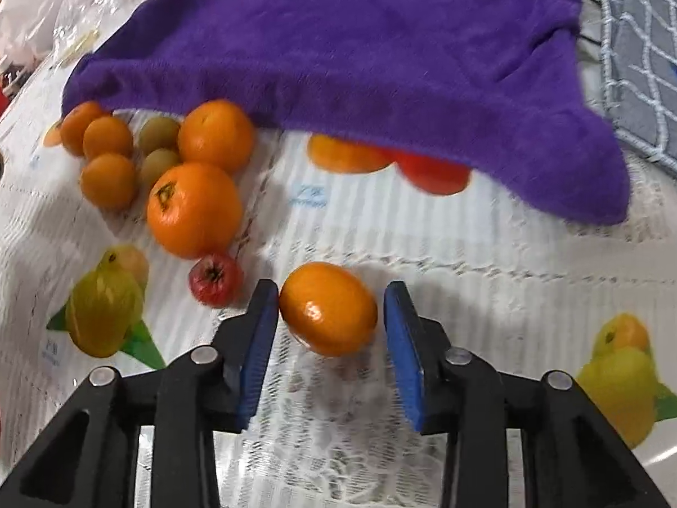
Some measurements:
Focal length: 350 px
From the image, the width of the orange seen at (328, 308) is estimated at 2.9 centimeters.
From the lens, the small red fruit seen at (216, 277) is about 12.7 centimeters away.
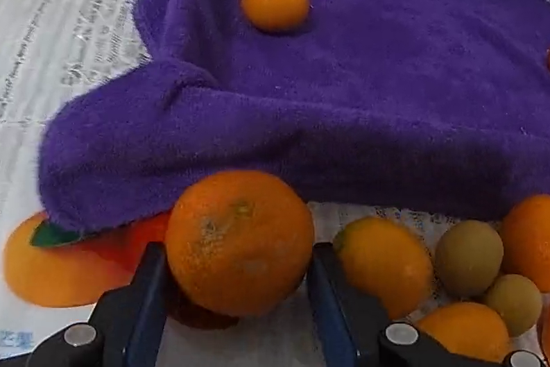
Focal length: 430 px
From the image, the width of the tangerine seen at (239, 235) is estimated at 3.9 centimeters.
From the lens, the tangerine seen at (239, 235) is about 10.2 centimeters away.
